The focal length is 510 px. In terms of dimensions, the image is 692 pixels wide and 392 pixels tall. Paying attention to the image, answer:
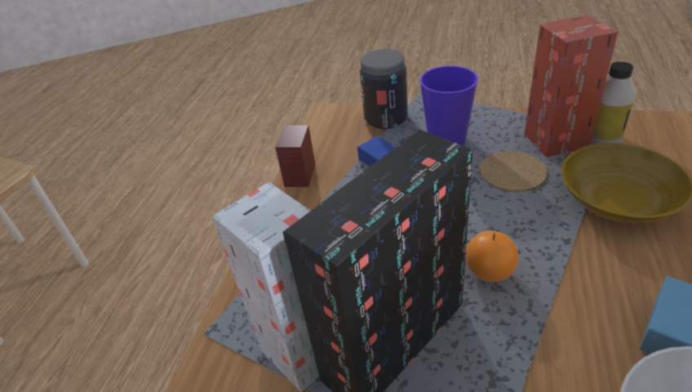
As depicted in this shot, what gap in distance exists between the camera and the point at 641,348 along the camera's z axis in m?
0.534

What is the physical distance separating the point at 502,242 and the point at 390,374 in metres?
0.201

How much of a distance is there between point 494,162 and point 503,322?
0.298m

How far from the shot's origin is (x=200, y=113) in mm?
2806

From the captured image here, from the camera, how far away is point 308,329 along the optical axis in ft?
1.591

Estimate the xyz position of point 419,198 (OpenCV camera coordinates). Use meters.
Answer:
(0.060, 0.002, 0.420)

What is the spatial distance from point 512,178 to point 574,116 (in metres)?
0.130

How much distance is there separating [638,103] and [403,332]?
2.421 meters

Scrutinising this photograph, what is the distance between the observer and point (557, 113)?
2.458 feet

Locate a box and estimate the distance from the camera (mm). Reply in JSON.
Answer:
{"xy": [268, 278], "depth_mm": 424}

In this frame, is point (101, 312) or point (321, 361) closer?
point (321, 361)

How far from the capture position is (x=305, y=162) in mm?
784

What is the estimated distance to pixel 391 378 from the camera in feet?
1.738

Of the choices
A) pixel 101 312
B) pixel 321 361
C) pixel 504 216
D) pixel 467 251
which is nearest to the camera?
pixel 321 361

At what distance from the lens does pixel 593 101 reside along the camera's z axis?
0.750 metres

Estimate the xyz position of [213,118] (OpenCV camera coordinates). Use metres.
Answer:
(-0.712, -0.414, 2.744)

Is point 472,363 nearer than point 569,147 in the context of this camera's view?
Yes

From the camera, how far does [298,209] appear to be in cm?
44.4
